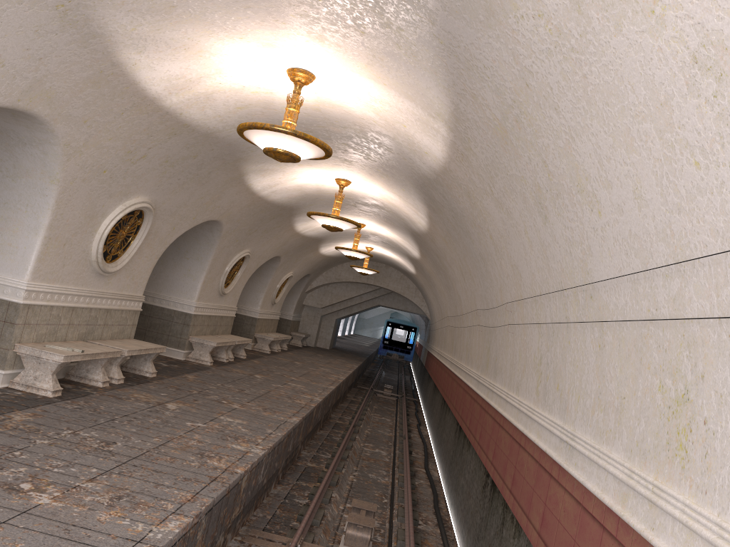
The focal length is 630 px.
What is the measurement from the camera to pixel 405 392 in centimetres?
2677

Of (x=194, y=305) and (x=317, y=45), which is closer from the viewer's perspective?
(x=317, y=45)

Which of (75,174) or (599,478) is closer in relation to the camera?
(599,478)

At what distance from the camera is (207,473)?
5656mm

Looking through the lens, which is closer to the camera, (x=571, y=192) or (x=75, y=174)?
(x=571, y=192)

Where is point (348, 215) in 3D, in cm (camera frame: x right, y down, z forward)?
(-40, -140, 1520)

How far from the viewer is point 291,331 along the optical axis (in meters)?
25.8

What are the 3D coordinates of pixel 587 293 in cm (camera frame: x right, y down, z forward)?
(143, 13, 408)

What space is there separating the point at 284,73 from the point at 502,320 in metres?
3.75

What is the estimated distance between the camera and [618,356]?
11.6 ft

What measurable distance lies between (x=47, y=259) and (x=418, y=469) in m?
8.08

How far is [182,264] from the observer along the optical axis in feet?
43.5

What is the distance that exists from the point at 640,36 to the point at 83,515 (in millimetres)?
4205

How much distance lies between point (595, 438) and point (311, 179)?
8540 mm

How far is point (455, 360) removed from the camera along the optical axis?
525 inches

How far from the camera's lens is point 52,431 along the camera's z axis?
232 inches

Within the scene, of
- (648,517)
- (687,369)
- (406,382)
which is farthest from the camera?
(406,382)

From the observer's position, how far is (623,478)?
3191mm

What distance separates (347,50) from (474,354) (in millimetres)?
6033

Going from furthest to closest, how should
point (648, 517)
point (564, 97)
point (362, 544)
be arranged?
1. point (362, 544)
2. point (564, 97)
3. point (648, 517)

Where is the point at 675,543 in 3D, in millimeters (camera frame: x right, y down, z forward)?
(1265, 1099, 2575)

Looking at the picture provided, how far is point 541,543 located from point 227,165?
23.5 feet

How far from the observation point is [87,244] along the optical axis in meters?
8.26
